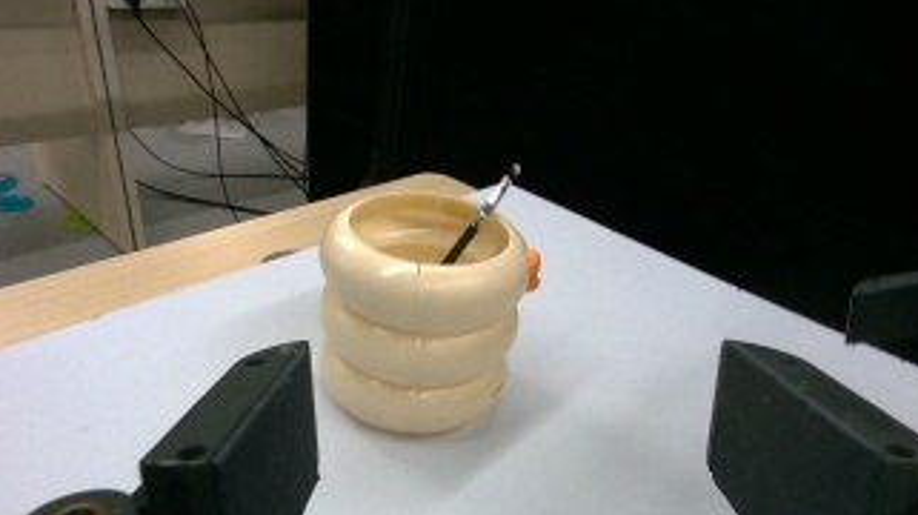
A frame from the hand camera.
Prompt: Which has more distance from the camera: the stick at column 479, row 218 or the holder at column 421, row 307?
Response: The stick lies farther out.

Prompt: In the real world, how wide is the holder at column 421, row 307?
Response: 9.2 cm or so.

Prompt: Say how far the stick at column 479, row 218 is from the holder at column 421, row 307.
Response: It comes to 7.7 cm.

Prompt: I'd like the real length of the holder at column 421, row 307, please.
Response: Around 13.0 cm long.

